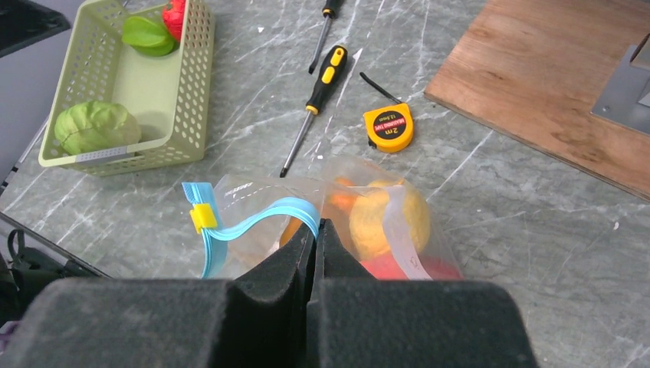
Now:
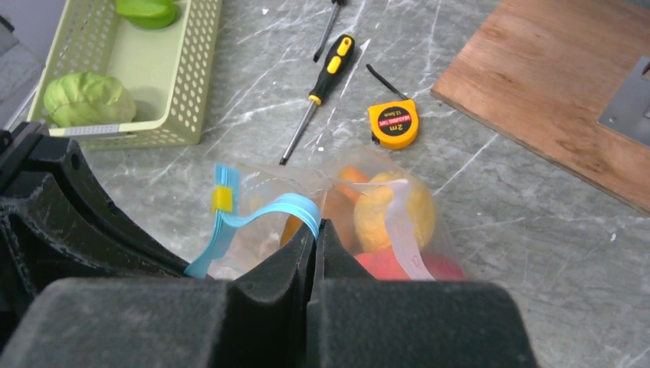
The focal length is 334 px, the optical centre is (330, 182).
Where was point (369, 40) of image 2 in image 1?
[361, 49]
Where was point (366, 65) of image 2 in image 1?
[359, 73]
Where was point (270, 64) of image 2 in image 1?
[268, 79]
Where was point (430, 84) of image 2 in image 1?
[423, 87]
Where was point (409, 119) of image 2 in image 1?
[404, 122]
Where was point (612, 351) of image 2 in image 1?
[623, 342]
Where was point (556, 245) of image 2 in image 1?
[558, 237]
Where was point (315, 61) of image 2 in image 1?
[310, 73]
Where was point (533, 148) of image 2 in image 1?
[528, 142]
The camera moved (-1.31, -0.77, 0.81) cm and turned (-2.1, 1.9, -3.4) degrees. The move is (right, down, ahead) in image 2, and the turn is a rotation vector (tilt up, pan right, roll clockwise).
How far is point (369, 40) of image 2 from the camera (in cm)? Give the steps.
Match in image 1: (361, 49)
Lens distortion: small
Corrected for the turn = (361, 49) rotated by (2.1, -1.9, 3.4) degrees = (359, 37)
Parallax in x = 359 - 369 = -10 px
Pixels from centre = 359 - 330 = 29 px
Depth = (focal length · move right - pixels from centre · move ahead) / parallax = (334 · (-1.31) - 29 · 0.81) / (-10) = (-437.54 - 23.49) / (-10) = -461.03 / (-10) = 46.1 cm
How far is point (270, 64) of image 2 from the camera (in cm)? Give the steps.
Match in image 1: (268, 79)
Lens distortion: small
Corrected for the turn = (268, 79) rotated by (2.1, -1.9, 3.4) degrees = (262, 61)
Parallax in x = 262 - 270 = -8 px, too small to triangulate
Depth ≈ 48.2 cm
